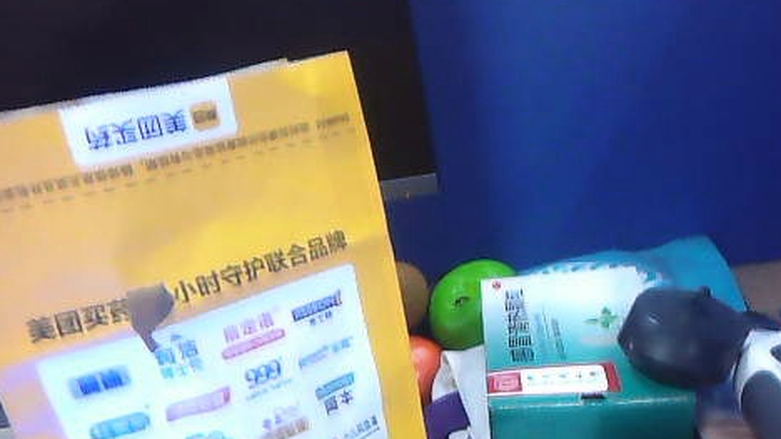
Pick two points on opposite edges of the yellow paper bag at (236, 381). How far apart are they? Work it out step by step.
Actual span: about 14.8 cm
Endpoints: (14, 427), (407, 347)
Span in pixels = sqrt((407 - 14)^2 + (427 - 347)^2) = 401 px
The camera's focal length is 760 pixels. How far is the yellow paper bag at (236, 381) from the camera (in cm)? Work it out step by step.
Depth = focal length * actual span / span in pixels = 760 * 14.8 / 401 = 28.0 cm
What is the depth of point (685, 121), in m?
0.704
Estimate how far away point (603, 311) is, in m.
0.470
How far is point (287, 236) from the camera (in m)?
0.288
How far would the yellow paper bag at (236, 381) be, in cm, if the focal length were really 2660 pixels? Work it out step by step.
Depth = focal length * actual span / span in pixels = 2660 * 14.8 / 401 = 98.2 cm
